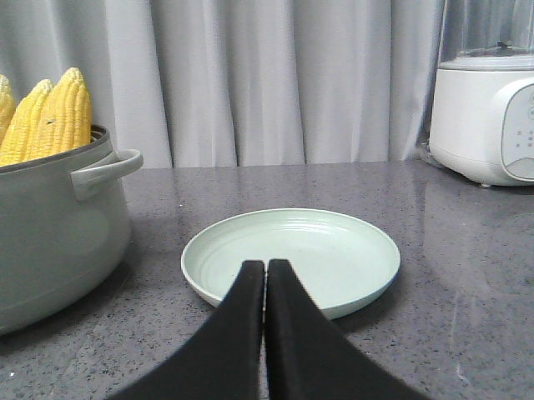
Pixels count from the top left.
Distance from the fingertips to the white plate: 28.7 cm.
